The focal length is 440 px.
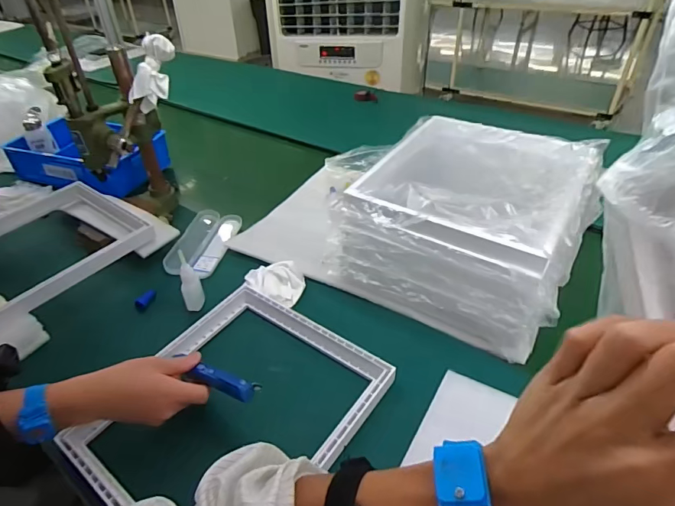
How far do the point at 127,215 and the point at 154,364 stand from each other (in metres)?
0.359

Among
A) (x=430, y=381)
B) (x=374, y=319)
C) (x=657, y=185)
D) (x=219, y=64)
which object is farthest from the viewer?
(x=219, y=64)

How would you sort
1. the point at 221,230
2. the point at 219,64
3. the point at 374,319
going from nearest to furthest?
the point at 374,319 → the point at 221,230 → the point at 219,64

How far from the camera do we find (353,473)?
11.48 inches

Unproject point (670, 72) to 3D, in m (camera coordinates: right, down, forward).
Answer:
(0.178, -0.098, 0.257)

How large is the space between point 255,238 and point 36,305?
370 mm

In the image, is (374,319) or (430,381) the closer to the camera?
(430,381)

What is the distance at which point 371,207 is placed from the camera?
0.597m

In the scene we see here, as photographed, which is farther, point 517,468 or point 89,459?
point 89,459

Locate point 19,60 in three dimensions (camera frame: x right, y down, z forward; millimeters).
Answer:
(-1342, -816, 1757)

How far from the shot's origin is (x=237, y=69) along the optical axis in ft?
4.672

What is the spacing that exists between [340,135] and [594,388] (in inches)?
54.90

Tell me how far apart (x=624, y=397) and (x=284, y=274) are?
55.0 cm

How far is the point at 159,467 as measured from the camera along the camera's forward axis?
498 mm

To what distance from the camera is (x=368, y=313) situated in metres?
0.683

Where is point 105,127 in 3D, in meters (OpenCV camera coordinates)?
(-0.401, -0.218, 0.734)

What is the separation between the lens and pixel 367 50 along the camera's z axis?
1.673 metres

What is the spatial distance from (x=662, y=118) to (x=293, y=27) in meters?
1.636

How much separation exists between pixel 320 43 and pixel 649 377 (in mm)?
1704

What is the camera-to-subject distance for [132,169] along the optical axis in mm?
937

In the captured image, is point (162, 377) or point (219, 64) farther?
point (219, 64)

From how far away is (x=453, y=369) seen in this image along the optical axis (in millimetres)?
590

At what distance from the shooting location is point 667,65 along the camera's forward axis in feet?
0.844
